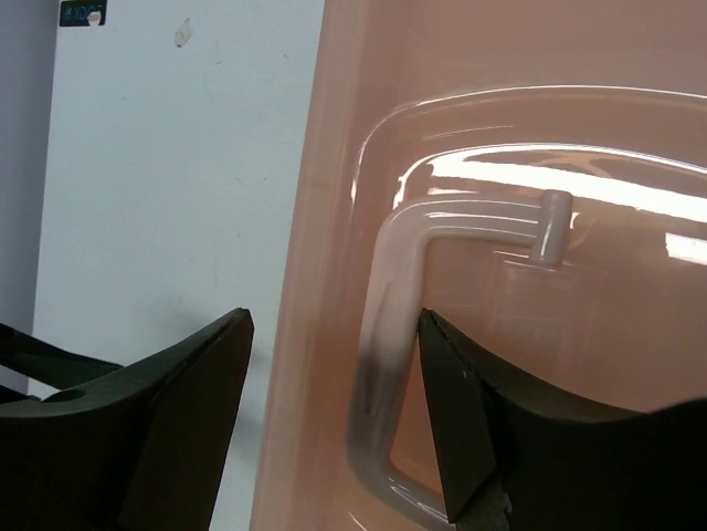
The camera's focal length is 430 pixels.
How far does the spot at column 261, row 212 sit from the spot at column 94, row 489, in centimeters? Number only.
39.8
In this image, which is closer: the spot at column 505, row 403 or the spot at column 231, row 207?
spot at column 505, row 403
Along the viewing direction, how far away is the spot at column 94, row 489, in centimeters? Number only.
6.3
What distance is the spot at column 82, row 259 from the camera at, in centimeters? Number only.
61.0
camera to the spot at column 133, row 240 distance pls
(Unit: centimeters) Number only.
55.1
